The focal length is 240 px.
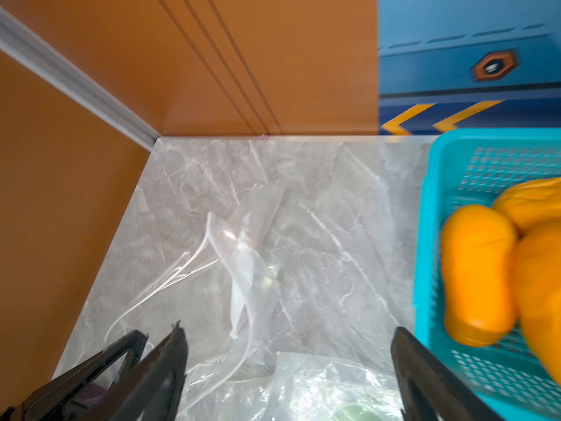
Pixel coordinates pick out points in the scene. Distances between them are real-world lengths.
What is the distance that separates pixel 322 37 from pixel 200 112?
0.328 metres

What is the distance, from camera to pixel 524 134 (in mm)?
245

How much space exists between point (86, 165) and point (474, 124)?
78.9 cm

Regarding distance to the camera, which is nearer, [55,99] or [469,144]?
[469,144]

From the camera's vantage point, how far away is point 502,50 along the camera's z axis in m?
0.261

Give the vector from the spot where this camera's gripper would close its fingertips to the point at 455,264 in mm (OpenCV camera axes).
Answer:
(202, 10, 174)

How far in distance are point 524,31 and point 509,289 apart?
0.259 metres

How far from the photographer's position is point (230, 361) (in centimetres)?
39.1

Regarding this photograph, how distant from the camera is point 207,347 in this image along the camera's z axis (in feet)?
1.355

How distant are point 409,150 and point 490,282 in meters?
0.223

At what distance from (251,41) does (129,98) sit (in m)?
0.379

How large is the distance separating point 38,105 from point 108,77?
5.38 inches

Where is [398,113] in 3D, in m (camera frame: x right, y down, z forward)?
(0.199, -0.153, 0.385)

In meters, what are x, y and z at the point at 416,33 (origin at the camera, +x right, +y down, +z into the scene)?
(0.162, -0.196, 0.270)

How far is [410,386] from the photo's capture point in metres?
0.082

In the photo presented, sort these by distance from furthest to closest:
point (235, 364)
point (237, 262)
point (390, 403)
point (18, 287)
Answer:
point (18, 287)
point (237, 262)
point (235, 364)
point (390, 403)

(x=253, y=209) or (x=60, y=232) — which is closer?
(x=253, y=209)

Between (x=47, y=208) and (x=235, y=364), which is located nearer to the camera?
(x=235, y=364)

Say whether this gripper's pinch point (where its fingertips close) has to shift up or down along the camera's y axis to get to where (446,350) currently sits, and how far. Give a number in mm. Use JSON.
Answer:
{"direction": "down", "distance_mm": 106}

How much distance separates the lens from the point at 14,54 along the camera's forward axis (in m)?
0.447

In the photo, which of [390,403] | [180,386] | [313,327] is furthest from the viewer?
[313,327]

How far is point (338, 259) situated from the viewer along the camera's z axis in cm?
37.9

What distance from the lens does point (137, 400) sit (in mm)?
69

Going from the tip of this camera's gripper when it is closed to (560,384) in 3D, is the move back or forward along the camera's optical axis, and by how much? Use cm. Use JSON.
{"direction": "forward", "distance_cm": 10.0}

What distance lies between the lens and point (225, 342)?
1.328ft

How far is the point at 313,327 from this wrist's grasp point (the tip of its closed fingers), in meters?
0.293

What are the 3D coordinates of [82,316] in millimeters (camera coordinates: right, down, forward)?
(-436, 219, 543)
